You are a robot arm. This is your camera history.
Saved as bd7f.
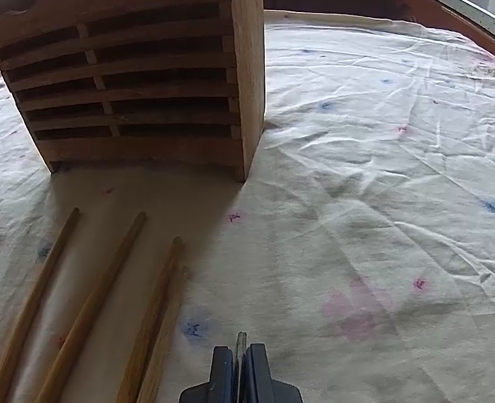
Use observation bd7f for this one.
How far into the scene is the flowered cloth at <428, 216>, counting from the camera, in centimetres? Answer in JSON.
{"answer_cm": 16.8}
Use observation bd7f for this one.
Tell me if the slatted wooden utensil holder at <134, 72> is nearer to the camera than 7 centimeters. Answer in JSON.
{"answer": false}
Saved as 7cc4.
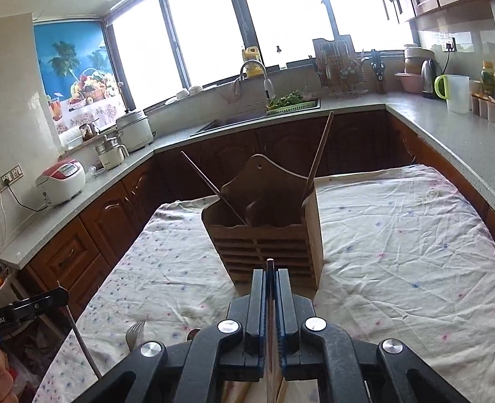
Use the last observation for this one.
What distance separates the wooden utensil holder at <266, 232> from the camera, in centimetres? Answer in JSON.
{"answer_cm": 31.6}
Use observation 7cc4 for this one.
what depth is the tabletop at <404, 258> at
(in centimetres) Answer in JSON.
{"answer_cm": 32.8}
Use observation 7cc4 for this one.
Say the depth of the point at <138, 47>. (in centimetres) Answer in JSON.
{"answer_cm": 195.3}
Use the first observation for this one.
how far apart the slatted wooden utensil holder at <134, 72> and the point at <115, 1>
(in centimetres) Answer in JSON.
{"answer_cm": 3.9}
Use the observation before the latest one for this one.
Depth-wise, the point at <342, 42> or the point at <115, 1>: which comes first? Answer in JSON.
{"answer": "point at <115, 1>"}
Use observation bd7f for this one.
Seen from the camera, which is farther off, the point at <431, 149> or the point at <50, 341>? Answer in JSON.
{"answer": "point at <431, 149>"}
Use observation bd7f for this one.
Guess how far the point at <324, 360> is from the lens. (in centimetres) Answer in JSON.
{"answer_cm": 11.9}
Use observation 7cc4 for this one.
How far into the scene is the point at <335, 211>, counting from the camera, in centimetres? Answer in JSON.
{"answer_cm": 49.3}
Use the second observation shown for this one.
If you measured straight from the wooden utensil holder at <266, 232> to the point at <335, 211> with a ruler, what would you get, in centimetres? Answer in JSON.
{"answer_cm": 23.6}
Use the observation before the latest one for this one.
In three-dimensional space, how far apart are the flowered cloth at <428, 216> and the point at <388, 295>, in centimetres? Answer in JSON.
{"answer_cm": 5.7}
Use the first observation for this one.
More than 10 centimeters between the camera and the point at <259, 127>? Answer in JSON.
{"answer": true}
